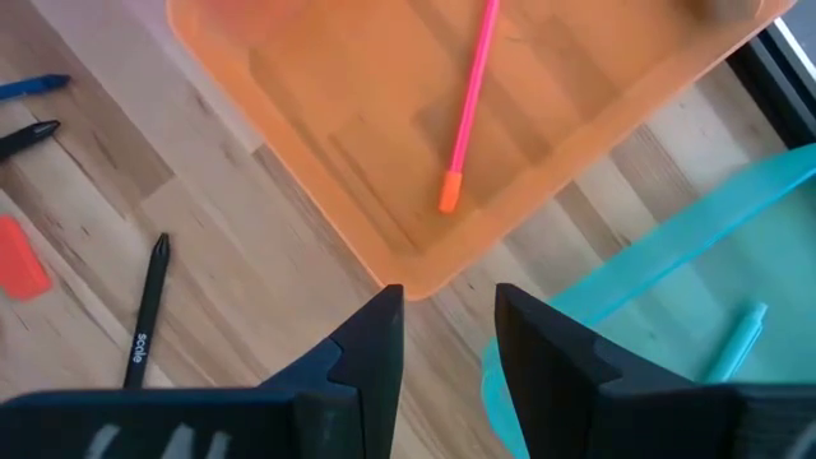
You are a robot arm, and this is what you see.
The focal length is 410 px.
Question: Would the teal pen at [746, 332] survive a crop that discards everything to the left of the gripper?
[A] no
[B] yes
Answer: B

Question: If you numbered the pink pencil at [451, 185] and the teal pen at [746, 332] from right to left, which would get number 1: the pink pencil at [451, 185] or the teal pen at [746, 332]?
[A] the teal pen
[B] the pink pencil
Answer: A

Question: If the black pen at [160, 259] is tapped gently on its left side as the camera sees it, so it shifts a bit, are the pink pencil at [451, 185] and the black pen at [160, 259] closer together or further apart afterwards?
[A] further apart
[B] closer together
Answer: B

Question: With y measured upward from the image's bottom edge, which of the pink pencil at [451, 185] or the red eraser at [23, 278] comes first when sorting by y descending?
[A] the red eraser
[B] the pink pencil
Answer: B

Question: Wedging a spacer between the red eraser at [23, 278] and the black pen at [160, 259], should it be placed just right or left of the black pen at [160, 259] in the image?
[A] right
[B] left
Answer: B

